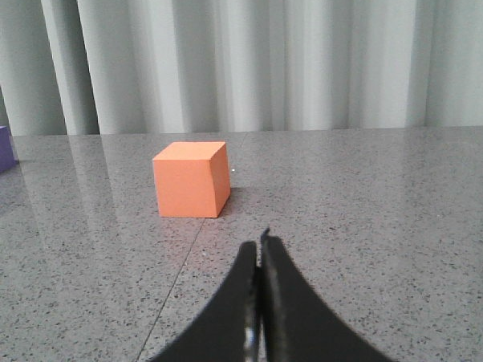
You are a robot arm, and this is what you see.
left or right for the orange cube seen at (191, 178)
left
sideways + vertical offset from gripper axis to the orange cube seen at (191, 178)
0.066 metres to the left, then 0.081 metres down
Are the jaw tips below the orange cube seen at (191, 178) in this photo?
yes
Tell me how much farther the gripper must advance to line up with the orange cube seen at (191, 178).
0.254 metres
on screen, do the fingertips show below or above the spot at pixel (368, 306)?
above
